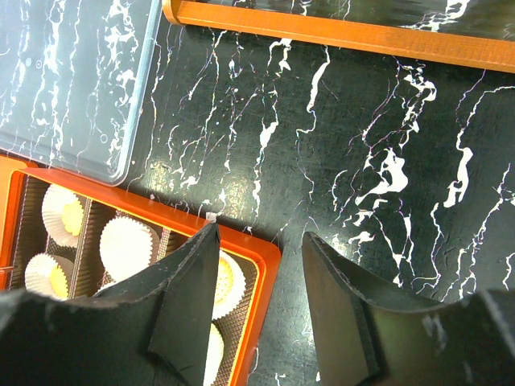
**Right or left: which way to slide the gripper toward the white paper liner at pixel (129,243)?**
Left.

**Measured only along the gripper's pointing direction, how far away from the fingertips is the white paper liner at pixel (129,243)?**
98 millimeters.

